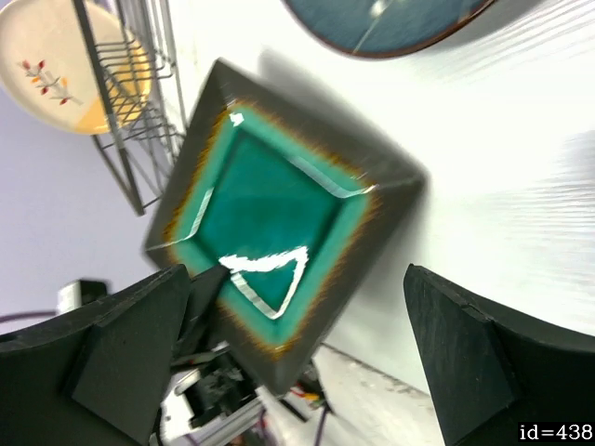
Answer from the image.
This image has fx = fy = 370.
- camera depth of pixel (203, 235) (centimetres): 34.7
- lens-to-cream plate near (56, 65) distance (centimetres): 53.6
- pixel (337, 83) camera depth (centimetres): 25.4
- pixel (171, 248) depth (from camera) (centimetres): 35.7
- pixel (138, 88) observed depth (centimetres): 56.8
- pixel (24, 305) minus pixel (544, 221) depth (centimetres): 46.0
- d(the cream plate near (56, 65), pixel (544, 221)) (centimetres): 63.8
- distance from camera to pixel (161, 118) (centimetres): 58.3
